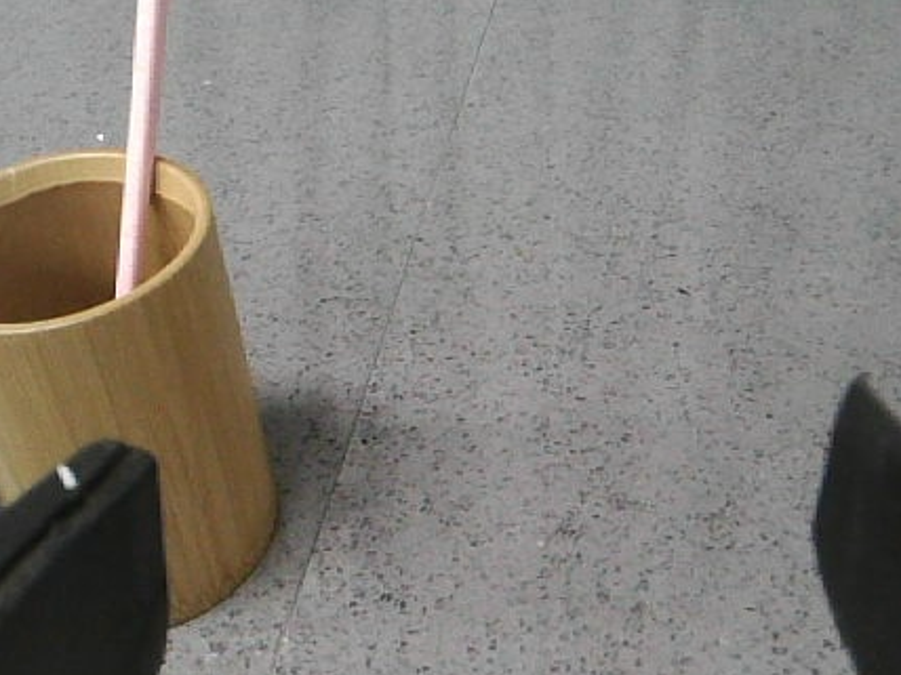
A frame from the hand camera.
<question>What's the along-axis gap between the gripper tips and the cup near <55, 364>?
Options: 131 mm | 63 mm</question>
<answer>131 mm</answer>
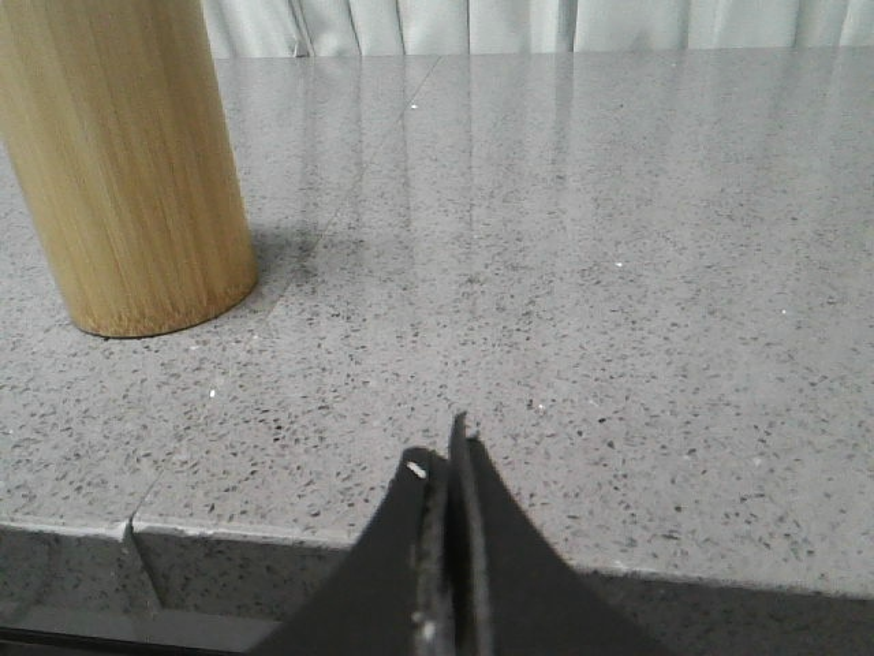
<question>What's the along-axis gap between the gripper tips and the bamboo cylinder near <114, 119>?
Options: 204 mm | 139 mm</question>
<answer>139 mm</answer>
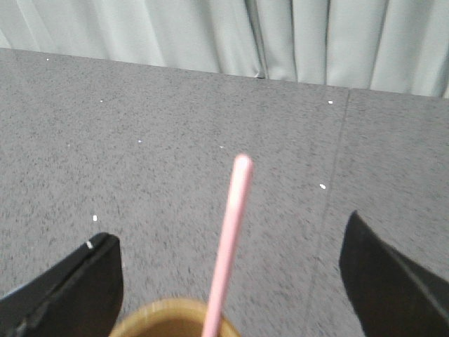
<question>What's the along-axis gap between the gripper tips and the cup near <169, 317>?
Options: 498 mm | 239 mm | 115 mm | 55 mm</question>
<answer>55 mm</answer>
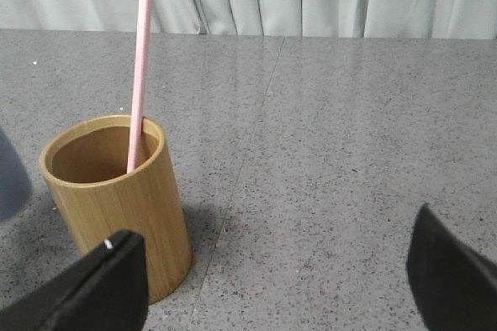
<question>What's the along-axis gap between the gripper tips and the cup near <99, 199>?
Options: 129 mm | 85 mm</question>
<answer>129 mm</answer>
